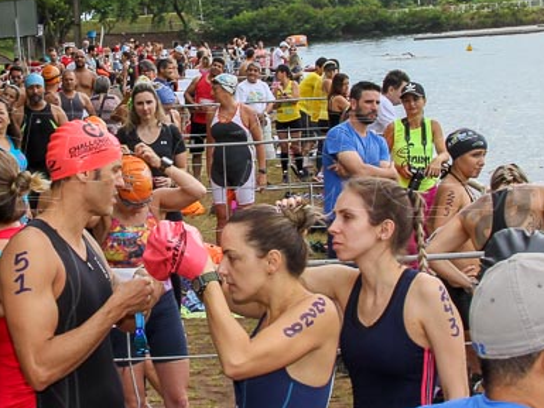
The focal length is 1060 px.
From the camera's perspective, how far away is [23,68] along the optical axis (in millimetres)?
17191

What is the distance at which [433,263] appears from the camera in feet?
18.0

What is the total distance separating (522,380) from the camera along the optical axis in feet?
7.20

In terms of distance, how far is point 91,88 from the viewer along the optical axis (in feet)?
50.3

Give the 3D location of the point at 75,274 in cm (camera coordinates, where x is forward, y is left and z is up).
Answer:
(349, 65, -24)

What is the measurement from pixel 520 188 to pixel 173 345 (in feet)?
6.10

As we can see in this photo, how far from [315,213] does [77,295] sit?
0.95 meters

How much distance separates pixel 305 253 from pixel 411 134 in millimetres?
5548

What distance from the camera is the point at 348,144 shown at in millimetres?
8218

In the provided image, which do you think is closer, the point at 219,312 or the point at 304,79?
the point at 219,312

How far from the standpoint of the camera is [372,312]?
11.9 ft

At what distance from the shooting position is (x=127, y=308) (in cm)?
330

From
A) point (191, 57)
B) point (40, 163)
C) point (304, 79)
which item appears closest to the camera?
point (40, 163)

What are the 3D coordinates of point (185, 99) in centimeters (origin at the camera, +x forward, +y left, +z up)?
(1772, 144, 175)

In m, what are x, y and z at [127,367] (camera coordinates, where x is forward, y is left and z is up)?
(5.74, 0.78, -0.88)

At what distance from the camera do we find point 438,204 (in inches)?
273

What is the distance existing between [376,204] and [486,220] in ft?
6.16

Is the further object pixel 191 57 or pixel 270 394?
pixel 191 57

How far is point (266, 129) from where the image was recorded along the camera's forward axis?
577 inches

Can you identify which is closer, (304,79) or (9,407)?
(9,407)

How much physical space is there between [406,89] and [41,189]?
17.5 feet

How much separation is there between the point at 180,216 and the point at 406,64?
5560 centimetres

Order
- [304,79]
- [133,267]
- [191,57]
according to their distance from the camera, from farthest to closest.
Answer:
[191,57] > [304,79] > [133,267]
